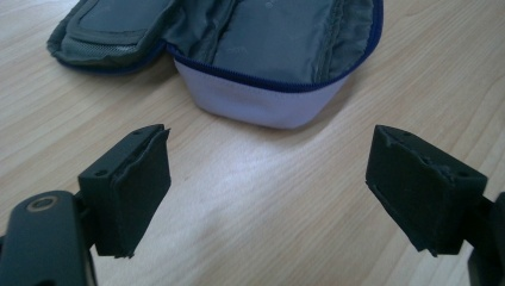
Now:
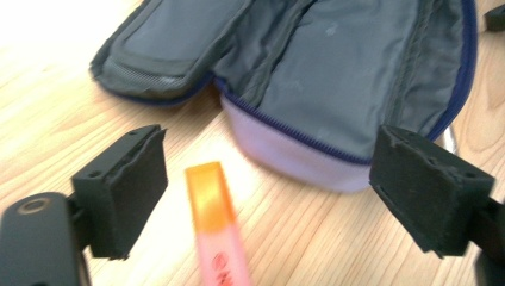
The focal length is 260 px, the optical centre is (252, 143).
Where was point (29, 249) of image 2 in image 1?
on the gripper
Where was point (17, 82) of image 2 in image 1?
hidden
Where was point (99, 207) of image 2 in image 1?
on the gripper
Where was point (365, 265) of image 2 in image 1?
out of view
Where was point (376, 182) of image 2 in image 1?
on the gripper
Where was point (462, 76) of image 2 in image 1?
moved
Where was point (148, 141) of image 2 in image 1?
on the gripper
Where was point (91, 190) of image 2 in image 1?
on the gripper
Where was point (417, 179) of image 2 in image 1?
on the gripper
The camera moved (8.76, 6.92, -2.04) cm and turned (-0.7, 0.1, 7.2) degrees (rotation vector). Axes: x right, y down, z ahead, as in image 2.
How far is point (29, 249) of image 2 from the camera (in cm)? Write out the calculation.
Match in image 1: it moves with the camera, so can't triangulate
Estimated depth: about 5.3 cm
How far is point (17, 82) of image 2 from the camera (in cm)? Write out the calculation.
Match in image 1: hidden, so can't triangulate
Estimated depth: about 19.7 cm
